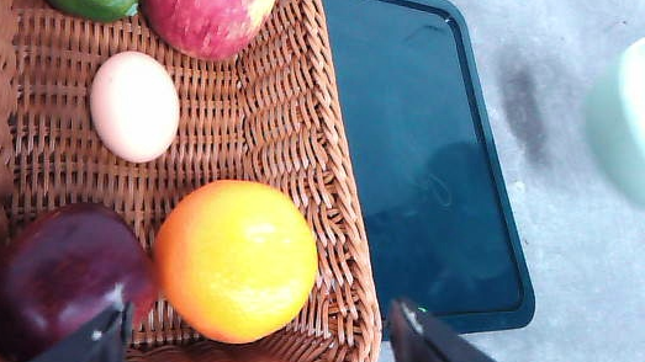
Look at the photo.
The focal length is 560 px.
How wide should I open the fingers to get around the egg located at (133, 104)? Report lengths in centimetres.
4.2

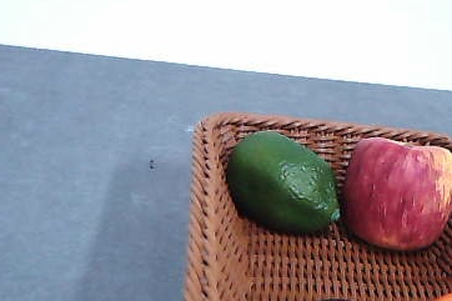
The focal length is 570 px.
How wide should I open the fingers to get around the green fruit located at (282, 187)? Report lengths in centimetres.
7.8

